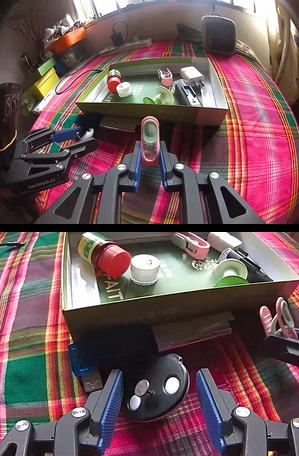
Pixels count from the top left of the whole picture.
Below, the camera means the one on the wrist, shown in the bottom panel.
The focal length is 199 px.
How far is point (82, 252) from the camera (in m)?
0.180
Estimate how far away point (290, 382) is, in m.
0.141
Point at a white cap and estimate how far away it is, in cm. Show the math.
Pixel: (145, 269)
Edges: (130, 268), (159, 271)
Apparent size = √((159 - 130)² + (271 - 268)²) = 29 px
Real size ≈ 2.7 cm
Distance from the camera = focal length × real size / apparent size = 199 × 2.7 / 29 = 18.5 cm
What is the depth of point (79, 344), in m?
0.126
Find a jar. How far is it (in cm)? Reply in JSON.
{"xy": [102, 254], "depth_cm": 16.9}
